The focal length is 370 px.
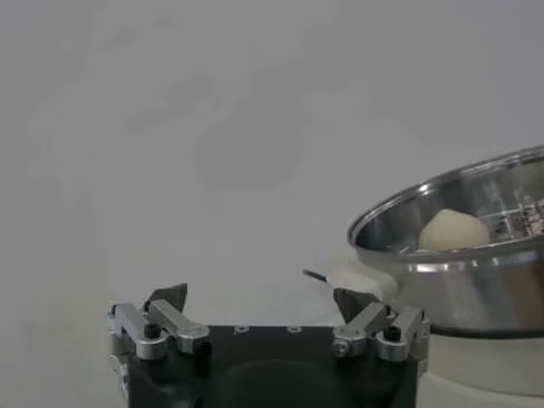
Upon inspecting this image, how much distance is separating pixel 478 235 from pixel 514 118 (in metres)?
0.51

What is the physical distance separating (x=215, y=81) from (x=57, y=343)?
1.900ft

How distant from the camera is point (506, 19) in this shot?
2.499ft

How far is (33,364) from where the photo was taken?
2.140 ft

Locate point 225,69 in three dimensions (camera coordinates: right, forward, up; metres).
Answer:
(-0.088, 0.673, 0.250)

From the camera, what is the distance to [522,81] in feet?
2.57

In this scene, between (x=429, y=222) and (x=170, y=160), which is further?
(x=170, y=160)

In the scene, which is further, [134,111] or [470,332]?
[134,111]

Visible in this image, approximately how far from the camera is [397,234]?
483 mm

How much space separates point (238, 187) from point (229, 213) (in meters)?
0.05

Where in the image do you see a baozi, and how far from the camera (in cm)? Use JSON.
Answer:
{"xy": [453, 230], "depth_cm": 42.2}

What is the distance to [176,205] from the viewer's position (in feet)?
2.23

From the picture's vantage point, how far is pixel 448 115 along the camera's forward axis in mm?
758

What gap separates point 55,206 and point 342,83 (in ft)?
1.93

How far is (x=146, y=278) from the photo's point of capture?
2.228 feet

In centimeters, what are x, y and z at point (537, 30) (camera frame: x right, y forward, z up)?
(53.4, 77.8, 35.0)

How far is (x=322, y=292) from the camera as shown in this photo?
29.38 inches

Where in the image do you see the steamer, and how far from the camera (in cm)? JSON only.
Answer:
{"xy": [506, 277], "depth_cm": 28.2}

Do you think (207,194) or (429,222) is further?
(207,194)
